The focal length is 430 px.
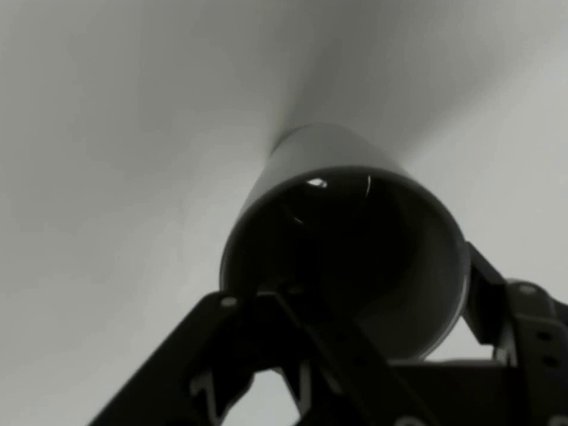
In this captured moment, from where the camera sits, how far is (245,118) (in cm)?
25.1

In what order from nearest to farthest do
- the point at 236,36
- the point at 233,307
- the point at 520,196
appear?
the point at 233,307, the point at 236,36, the point at 520,196

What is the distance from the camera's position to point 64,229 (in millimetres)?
281

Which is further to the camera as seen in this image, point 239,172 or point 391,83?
point 239,172

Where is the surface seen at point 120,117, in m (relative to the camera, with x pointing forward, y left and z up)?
(0.254, 0.093, 0.055)

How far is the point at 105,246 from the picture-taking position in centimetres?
28.5

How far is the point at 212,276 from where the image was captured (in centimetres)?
29.0

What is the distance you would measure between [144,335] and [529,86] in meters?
0.292

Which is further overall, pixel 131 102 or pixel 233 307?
pixel 131 102

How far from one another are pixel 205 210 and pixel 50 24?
0.129m

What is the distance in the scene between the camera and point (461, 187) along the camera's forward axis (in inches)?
10.31

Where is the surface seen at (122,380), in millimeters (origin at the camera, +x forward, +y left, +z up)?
(325, 118, -123)

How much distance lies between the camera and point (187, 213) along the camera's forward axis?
27.5 cm

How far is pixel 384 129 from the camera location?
0.822ft

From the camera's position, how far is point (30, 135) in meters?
0.260

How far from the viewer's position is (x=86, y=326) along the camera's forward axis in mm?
308

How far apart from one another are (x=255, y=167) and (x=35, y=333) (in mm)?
198

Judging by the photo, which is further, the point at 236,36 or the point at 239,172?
the point at 239,172

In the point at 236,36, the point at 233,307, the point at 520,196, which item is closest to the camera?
the point at 233,307

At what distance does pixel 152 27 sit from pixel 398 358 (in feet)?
0.672

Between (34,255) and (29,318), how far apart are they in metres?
0.050

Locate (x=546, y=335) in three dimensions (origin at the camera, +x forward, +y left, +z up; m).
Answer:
(0.094, -0.058, -0.027)

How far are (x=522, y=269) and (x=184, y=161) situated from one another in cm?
22.8
